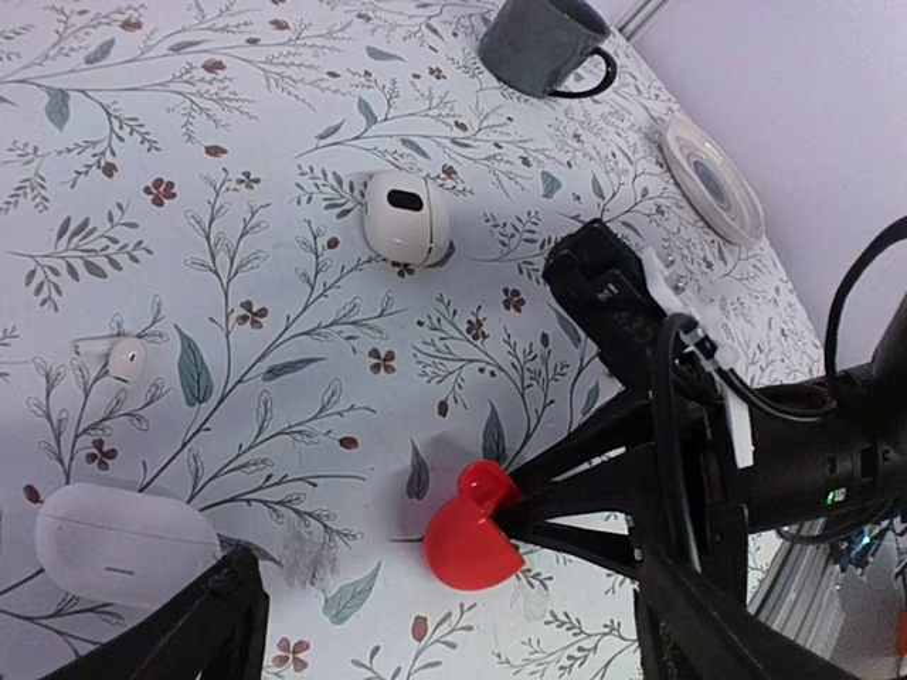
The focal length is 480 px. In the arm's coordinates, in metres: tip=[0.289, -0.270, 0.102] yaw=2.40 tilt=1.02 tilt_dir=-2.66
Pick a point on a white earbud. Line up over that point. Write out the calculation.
White earbud: at (124, 353)
Going straight down, the gripper lands at: (328, 570)
Offset right in the image ≈ -0.093 m
Offset up in the image ≈ 0.067 m
Image right, in the arm's axes = (cos(yaw), sin(yaw)) = (cos(2.40), sin(2.40)) = (-0.737, 0.675)
Image up, in the arm's axes = (-sin(yaw), cos(yaw)) = (-0.675, -0.737)
Move = offset right × image right + offset up × image up = -0.093 × (-0.737, 0.675) + 0.067 × (-0.675, -0.737) = (0.023, -0.112) m
New position = tip + move = (0.289, -0.270) + (0.023, -0.112) = (0.312, -0.382) m
Distance to move = √(0.023² + (-0.112)²) = 0.114 m
Already lined up (within 0.02 m)? 0.114 ≥ 0.02, so no
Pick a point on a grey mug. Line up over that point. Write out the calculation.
Grey mug: at (536, 41)
Going straight down, the gripper lands at: (328, 570)
Offset right in the image ≈ 0.100 m
Offset up in the image ≈ 0.368 m
Image right, in the arm's axes = (cos(yaw), sin(yaw)) = (cos(2.40), sin(2.40)) = (-0.737, 0.675)
Image up, in the arm's axes = (-sin(yaw), cos(yaw)) = (-0.675, -0.737)
Move = offset right × image right + offset up × image up = 0.100 × (-0.737, 0.675) + 0.368 × (-0.675, -0.737) = (-0.322, -0.204) m
New position = tip + move = (0.289, -0.270) + (-0.322, -0.204) = (-0.033, -0.474) m
Distance to move = √((-0.322)² + (-0.204)²) = 0.381 m
Already lined up (within 0.02 m)? 0.381 ≥ 0.02, so no
